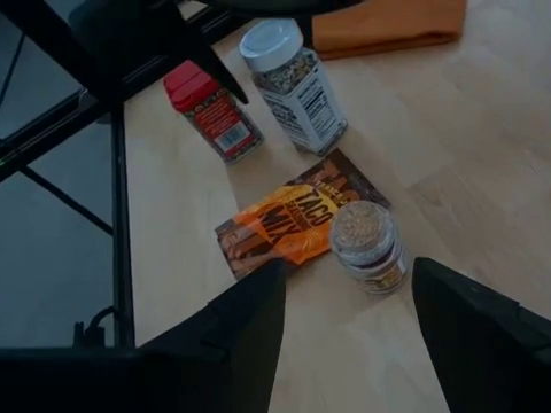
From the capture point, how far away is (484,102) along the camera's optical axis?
278 millimetres

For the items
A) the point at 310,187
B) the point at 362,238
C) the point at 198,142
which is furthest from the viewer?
the point at 198,142

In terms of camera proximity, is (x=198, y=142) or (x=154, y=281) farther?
(x=198, y=142)

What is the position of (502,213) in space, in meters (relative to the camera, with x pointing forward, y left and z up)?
(0.228, -0.147, -0.005)

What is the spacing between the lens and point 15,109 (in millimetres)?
3110

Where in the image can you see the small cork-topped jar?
[367, 248]

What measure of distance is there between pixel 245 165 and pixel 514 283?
0.249 metres

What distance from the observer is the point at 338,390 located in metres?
0.220

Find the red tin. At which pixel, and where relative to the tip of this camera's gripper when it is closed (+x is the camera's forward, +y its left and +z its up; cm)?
(212, 113), offset (22.4, 7.5, 10.0)

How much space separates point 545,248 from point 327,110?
18.4cm

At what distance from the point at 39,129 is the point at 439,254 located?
1.969ft

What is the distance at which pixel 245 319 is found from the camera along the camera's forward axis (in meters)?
0.068

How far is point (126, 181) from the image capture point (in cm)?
44.8

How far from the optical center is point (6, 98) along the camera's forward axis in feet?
11.084

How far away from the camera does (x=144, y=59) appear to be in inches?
8.55

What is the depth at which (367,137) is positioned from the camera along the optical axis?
0.315 m

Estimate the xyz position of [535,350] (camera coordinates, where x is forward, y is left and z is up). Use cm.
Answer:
(5.4, -4.0, -2.2)

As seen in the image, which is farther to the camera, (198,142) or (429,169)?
(198,142)

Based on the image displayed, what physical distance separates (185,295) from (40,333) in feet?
4.984
